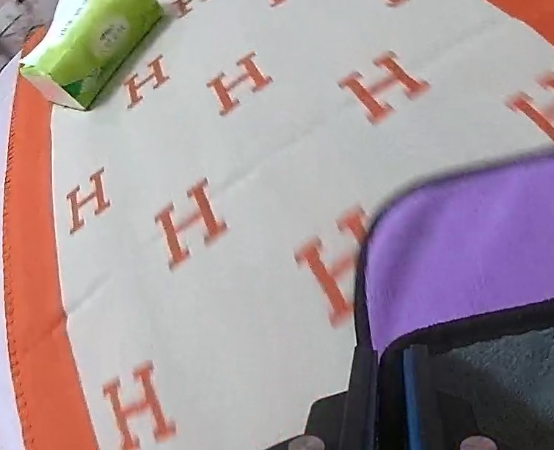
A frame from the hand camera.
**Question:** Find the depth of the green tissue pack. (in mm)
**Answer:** 380 mm

